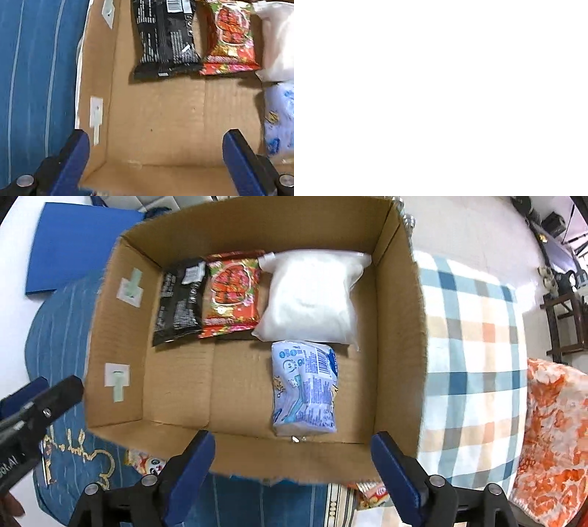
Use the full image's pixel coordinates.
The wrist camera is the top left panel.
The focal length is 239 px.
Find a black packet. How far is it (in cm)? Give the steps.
Position in the image: (165, 34)
Endpoints: (137, 34), (193, 31)
Size in pixels = √((193 − 137)² + (34 − 31)²) = 56 px
True size ≈ 6.9 cm
Depth = focal length × true size ÷ size in pixels = 239 × 6.9 ÷ 56 = 29.4 cm
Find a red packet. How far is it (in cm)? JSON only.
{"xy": [230, 34], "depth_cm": 28.3}
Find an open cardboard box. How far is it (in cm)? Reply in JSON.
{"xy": [165, 115], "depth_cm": 29.6}
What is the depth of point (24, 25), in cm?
31.3
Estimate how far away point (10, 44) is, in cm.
30.7
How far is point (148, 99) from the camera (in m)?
0.299
